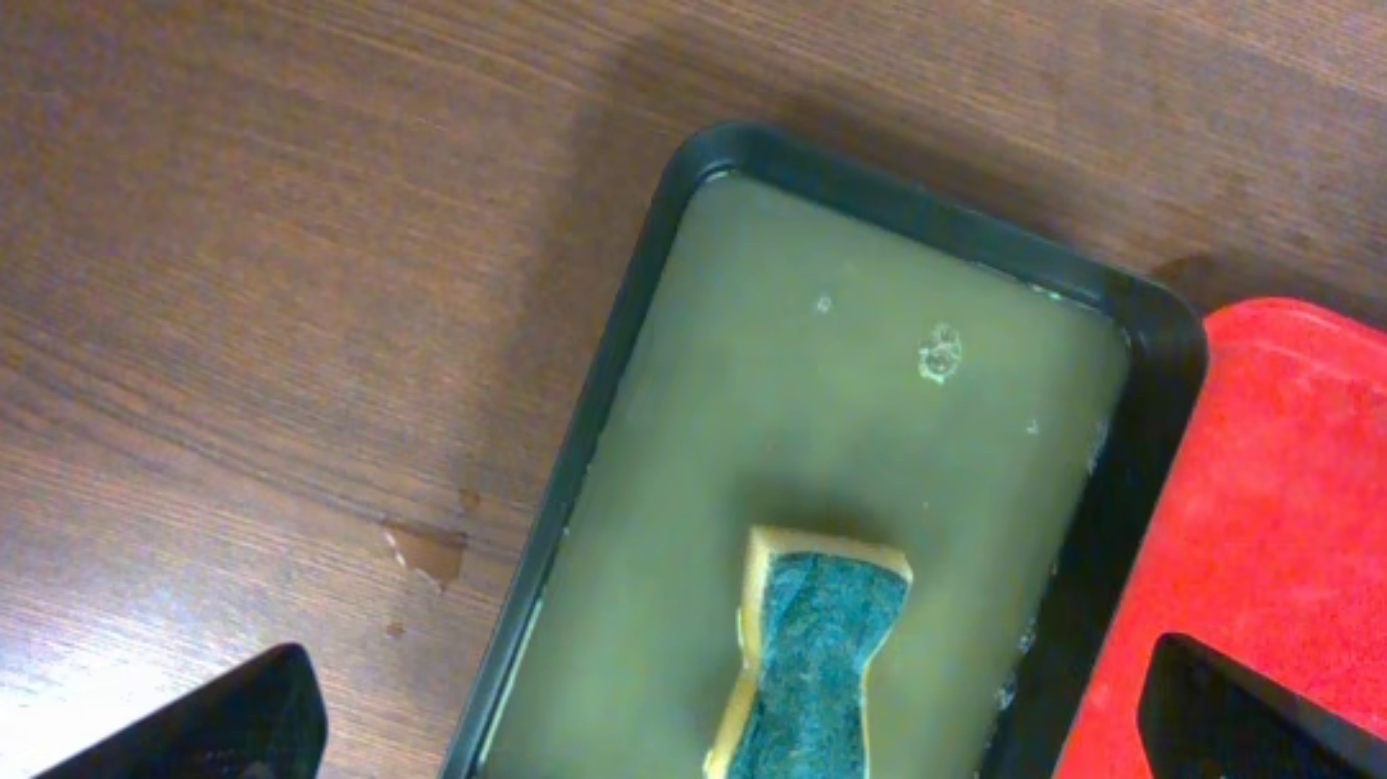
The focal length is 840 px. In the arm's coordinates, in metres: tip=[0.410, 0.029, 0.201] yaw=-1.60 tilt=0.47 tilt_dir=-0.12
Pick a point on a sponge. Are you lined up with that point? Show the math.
Sponge: at (824, 585)
Spot straight below the gripper: (707, 489)
Error right in the picture ≈ 0.039 m
Error up in the picture ≈ -0.029 m
Picture right, in the arm's axes = (cos(yaw), sin(yaw)) = (cos(-1.60), sin(-1.60)) = (-0.029, -1.000)
Picture up, in the arm's axes = (-sin(yaw), cos(yaw)) = (1.000, -0.029)
Move = error right * picture right + error up * picture up = 0.039 * (-0.029, -1.000) + (-0.029) * (1.000, -0.029) = (-0.030, -0.038) m
Target = tip + move = (0.410, 0.029) + (-0.030, -0.038) = (0.380, -0.009) m
Distance to move = sqrt((-0.030)^2 + (-0.038)^2) = 0.048 m
Lined up (within 0.02 m)? 0.048 >= 0.02, so no
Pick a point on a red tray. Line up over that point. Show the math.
Red tray: at (1347, 554)
Spot straight below the gripper: (707, 489)
Error right in the picture ≈ 0.247 m
Error up in the picture ≈ -0.024 m
Picture right, in the arm's axes = (cos(yaw), sin(yaw)) = (cos(-1.60), sin(-1.60)) = (-0.029, -1.000)
Picture up, in the arm's axes = (-sin(yaw), cos(yaw)) = (1.000, -0.029)
Move = error right * picture right + error up * picture up = 0.247 * (-0.029, -1.000) + (-0.024) * (1.000, -0.029) = (-0.031, -0.246) m
Target = tip + move = (0.410, 0.029) + (-0.031, -0.246) = (0.379, -0.217) m
Distance to move = sqrt((-0.031)^2 + (-0.246)^2) = 0.248 m
Lined up before moving (within 0.02 m)? 0.248 >= 0.02, so no
